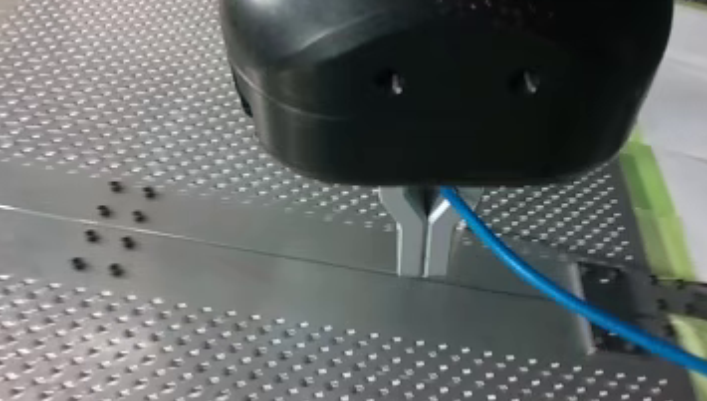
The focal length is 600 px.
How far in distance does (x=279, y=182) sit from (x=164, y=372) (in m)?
0.222

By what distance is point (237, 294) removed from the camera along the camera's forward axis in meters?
0.513

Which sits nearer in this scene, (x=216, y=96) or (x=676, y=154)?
(x=216, y=96)

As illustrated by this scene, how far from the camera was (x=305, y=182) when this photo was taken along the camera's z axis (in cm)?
61.6

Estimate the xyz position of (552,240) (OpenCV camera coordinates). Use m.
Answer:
(0.205, 0.041, 0.615)

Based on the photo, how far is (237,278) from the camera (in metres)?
0.525

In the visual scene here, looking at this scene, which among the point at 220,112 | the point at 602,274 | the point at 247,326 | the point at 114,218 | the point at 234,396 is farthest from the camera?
the point at 220,112

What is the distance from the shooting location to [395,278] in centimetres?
55.1

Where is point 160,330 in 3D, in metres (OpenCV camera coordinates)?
(-0.152, 0.102, 0.480)

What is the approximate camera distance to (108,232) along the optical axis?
0.537 m

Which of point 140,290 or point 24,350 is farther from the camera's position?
point 140,290

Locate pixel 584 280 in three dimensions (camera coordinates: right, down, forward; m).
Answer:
(0.225, 0.077, 0.578)

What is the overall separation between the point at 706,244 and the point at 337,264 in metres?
0.410

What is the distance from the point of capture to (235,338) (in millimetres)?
486

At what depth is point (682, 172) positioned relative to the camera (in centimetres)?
72.7

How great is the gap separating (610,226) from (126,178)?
49.6cm

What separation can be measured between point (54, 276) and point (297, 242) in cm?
20.0

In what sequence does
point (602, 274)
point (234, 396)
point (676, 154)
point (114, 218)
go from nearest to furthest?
point (234, 396), point (114, 218), point (602, 274), point (676, 154)

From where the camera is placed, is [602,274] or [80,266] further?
[602,274]

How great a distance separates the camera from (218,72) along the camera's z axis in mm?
712

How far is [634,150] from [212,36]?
1.759 ft

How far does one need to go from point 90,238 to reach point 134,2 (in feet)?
1.233

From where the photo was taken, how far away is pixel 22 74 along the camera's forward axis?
65.7 cm
